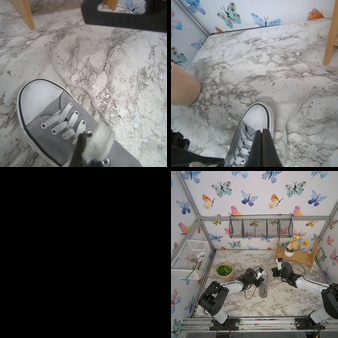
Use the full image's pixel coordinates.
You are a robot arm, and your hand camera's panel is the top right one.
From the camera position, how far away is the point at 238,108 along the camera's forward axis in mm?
290

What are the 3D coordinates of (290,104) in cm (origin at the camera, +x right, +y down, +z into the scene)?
(9.1, 4.8, 22.8)

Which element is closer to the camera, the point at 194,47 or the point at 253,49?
the point at 253,49

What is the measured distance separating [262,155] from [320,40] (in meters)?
0.327

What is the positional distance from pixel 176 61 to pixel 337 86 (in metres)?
0.767

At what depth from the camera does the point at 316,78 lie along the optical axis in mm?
227

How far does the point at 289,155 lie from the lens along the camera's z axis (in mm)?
187

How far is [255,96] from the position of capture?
0.921ft

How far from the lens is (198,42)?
65.9 centimetres

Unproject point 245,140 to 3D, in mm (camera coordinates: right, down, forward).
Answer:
(-17, 107, 192)

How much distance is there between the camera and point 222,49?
48.8 cm

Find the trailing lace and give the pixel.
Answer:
(294, 114)

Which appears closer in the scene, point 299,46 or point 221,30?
point 299,46

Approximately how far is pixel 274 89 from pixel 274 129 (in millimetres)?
97

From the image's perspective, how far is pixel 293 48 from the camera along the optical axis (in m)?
0.300

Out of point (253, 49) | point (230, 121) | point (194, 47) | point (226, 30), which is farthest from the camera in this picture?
point (194, 47)

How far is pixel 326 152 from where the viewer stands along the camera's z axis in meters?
0.165

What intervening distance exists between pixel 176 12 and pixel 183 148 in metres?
0.680
